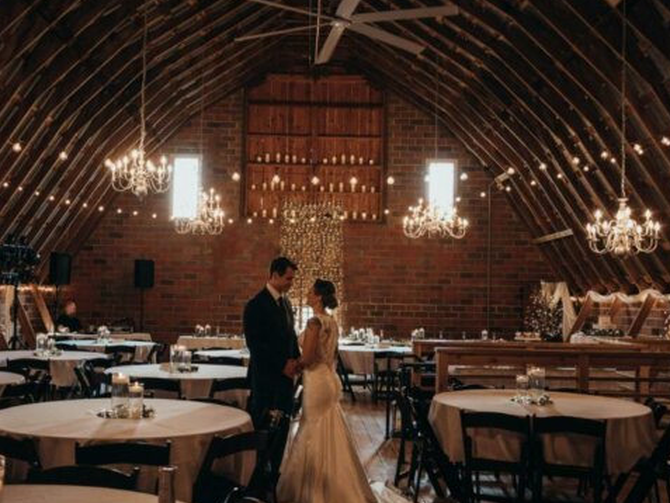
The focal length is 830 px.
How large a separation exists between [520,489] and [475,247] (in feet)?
38.5

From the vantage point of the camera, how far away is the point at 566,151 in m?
12.2

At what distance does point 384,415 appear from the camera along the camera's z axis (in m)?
10.7

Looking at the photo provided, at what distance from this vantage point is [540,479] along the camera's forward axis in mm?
5369

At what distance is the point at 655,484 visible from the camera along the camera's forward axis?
19.2ft

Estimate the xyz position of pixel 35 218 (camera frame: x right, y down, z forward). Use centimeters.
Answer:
(-495, -55, 1358)

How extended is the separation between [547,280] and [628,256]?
12.6ft

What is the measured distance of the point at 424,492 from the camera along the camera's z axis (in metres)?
6.40

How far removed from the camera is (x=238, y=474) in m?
4.48

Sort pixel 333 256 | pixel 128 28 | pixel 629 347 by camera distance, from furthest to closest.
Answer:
pixel 333 256
pixel 128 28
pixel 629 347

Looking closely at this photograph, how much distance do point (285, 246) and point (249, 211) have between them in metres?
1.01

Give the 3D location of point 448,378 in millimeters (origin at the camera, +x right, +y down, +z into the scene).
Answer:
(1076, 1207, 7897)

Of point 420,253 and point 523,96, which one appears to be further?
point 420,253

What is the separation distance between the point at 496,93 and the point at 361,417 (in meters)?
5.78

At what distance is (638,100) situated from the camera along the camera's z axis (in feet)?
32.8

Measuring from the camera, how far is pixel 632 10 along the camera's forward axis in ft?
29.1

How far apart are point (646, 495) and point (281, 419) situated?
2.83m

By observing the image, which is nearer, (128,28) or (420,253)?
(128,28)

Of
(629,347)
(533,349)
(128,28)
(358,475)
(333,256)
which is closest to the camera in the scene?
(358,475)

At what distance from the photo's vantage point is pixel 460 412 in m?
5.49

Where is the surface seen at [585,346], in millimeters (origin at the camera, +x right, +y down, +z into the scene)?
(2928, 1115, 9841)

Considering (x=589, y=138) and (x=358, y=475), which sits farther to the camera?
(x=589, y=138)

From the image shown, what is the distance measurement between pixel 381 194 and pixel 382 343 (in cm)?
428
